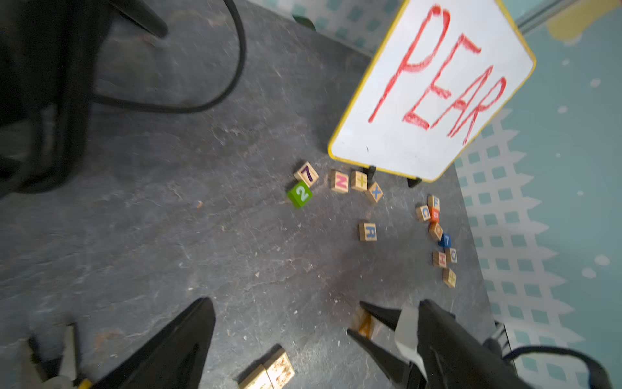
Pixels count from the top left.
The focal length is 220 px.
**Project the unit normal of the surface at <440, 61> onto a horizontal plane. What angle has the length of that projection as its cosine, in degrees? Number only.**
35

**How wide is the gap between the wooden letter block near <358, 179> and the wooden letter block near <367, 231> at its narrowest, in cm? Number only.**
5.9

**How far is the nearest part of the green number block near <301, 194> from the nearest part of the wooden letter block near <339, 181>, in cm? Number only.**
5.1

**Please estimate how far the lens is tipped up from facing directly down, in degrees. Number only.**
35

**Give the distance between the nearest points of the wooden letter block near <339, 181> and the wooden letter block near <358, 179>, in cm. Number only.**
2.0

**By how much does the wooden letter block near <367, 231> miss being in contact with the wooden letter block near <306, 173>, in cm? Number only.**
11.7

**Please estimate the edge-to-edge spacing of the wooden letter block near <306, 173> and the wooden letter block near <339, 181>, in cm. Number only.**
3.5

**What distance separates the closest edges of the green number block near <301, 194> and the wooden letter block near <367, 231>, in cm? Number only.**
11.6

